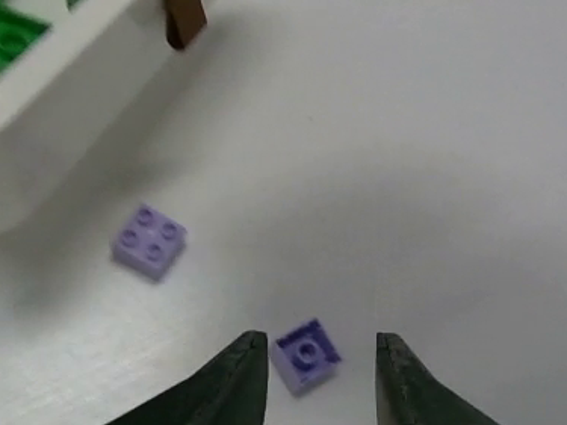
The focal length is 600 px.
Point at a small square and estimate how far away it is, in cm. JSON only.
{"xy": [303, 356], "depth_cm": 35.7}
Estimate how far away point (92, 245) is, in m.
0.35
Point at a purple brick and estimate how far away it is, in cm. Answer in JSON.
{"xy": [148, 242], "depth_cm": 34.1}
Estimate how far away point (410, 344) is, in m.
0.40
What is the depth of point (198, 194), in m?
0.38
